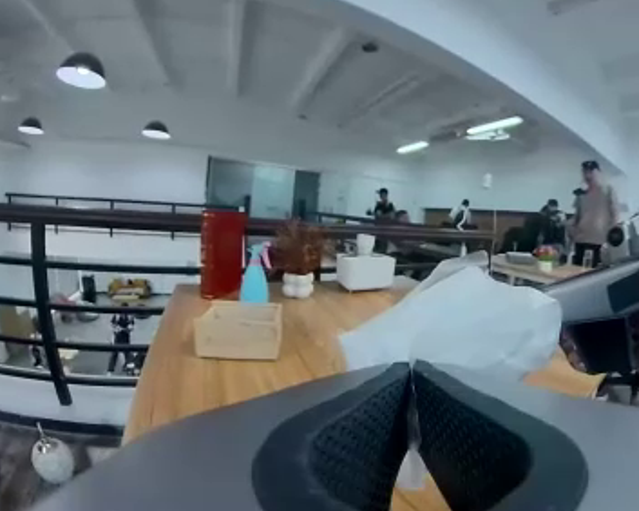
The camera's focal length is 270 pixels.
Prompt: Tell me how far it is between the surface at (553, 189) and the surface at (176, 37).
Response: ~700.0 centimeters

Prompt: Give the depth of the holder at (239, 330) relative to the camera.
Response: ~56.9 centimeters

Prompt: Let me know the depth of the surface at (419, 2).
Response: ~125.6 centimeters

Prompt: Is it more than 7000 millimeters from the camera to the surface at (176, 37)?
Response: no

